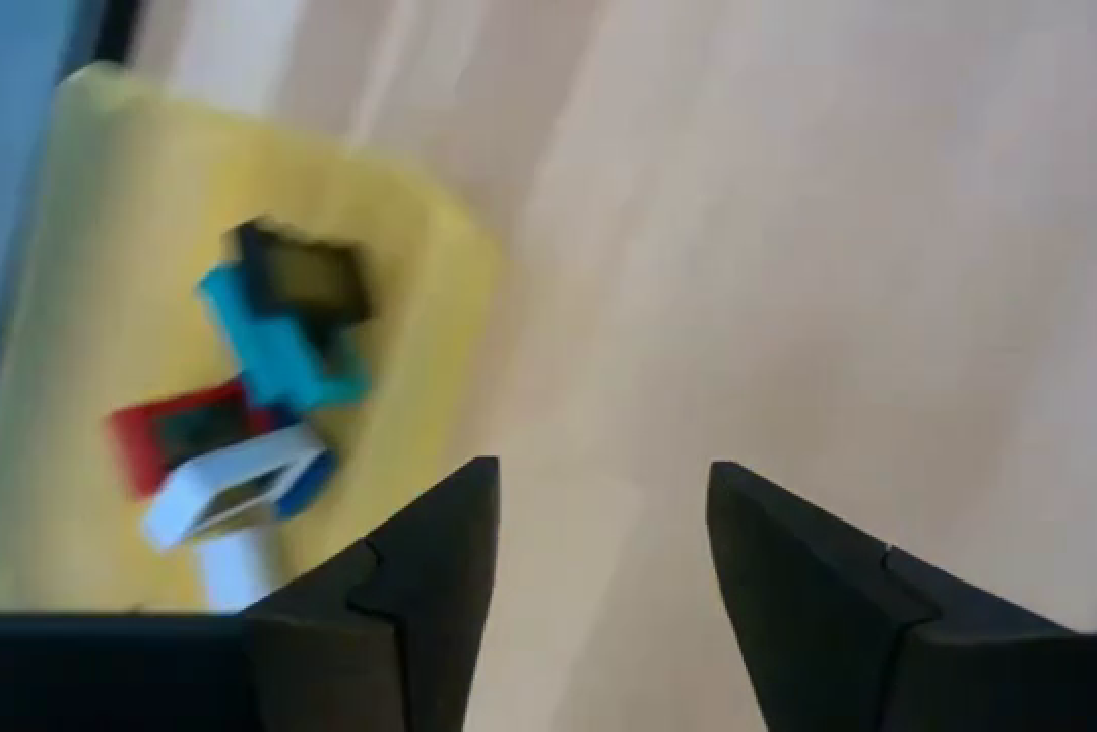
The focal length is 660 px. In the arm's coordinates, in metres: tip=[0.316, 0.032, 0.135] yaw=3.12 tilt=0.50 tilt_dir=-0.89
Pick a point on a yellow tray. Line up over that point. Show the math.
Yellow tray: pixel (68, 367)
Where the gripper would land: (699, 432)
Error right in the picture ≈ -0.286 m
Error up in the picture ≈ 0.028 m
Picture right, in the arm's axes = (cos(yaw), sin(yaw)) = (cos(3.12), sin(3.12)) = (-1.000, 0.022)
Picture up, in the arm's axes = (-sin(yaw), cos(yaw)) = (-0.022, -1.000)
Move = error right × picture right + error up × picture up = -0.286 × (-1.000, 0.022) + 0.028 × (-0.022, -1.000) = (0.285, -0.034) m
Target = tip + move = (0.316, 0.032) + (0.285, -0.034) = (0.601, -0.002) m
Length of the move = √(0.285² + (-0.034)²) = 0.287 m
Lined up to begin with (within 0.02 m)? 0.287 ≥ 0.02, so no
